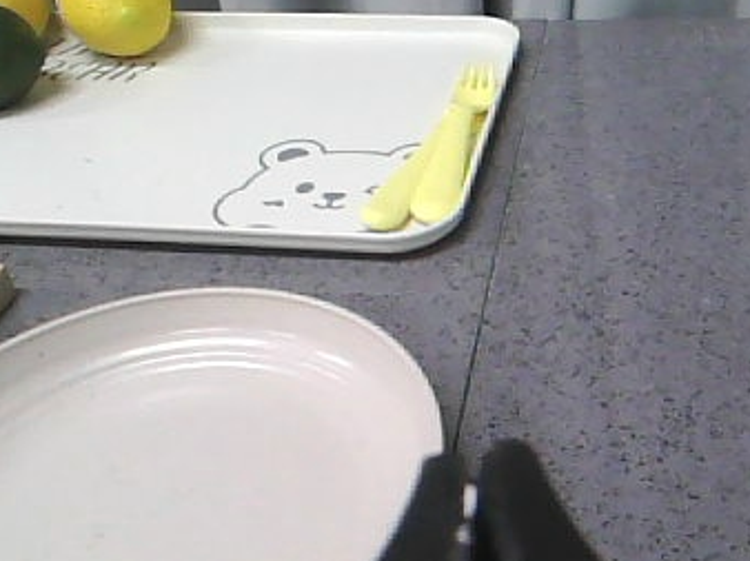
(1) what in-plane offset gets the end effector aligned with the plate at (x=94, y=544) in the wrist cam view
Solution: 5 inches to the left / 6 inches down
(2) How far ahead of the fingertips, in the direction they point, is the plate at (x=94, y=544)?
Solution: about 8 inches
